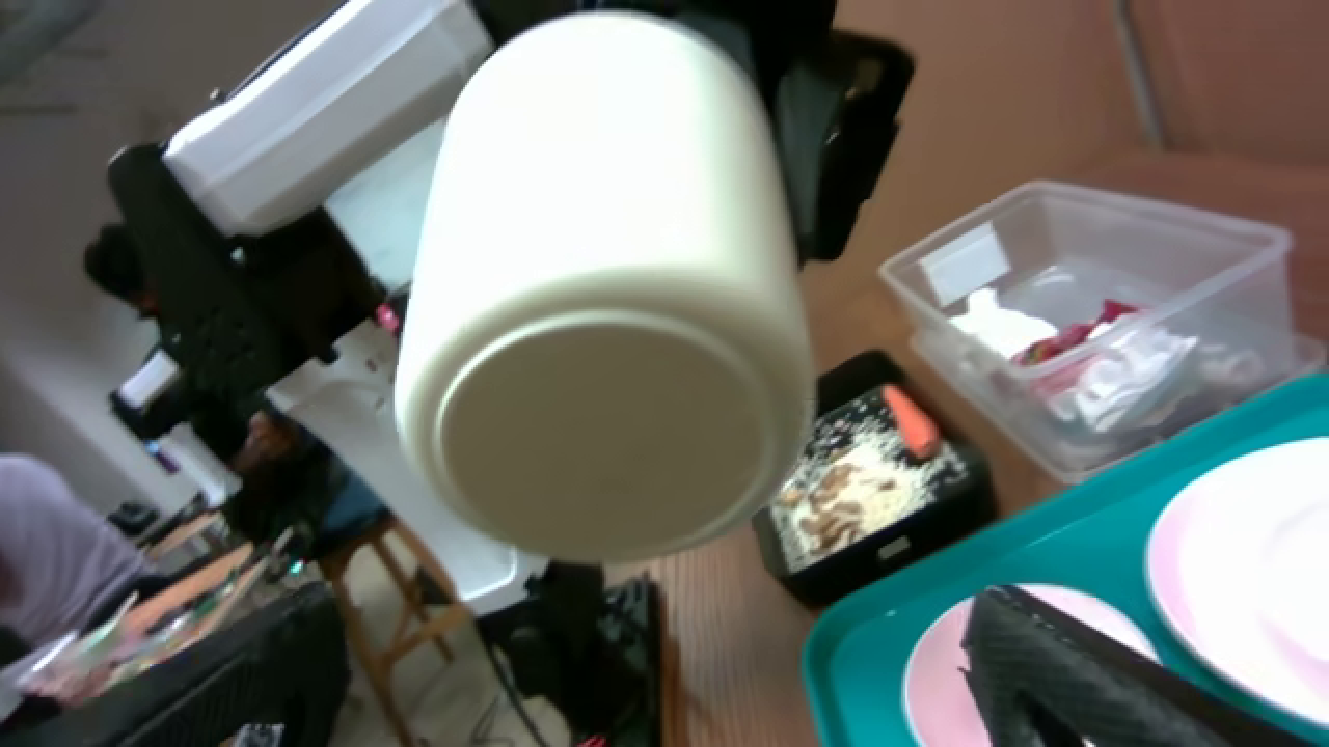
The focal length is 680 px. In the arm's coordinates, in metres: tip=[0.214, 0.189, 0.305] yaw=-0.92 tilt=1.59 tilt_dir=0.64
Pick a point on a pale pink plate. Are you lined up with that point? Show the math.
Pale pink plate: at (943, 716)
Where the gripper would land if lowered vertically: (657, 617)
Error right in the image ≈ 0.017 m
Error up in the image ≈ 0.199 m (measured in the arm's xy plane; from this camera angle, the point appears below the landing spot)
Image right, in the arm's axes = (cos(yaw), sin(yaw)) = (cos(-0.92), sin(-0.92)) = (0.606, -0.796)
Image up, in the arm's axes = (-sin(yaw), cos(yaw)) = (0.796, 0.606)
Move = error right × image right + error up × image up = 0.017 × (0.606, -0.796) + 0.199 × (0.796, 0.606) = (0.169, 0.107) m
Goal = tip + move = (0.214, 0.189) + (0.169, 0.107) = (0.383, 0.296) m
Length of the move = √(0.169² + 0.107²) = 0.200 m
Lined up (within 0.02 m)? 0.200 ≥ 0.02, so no
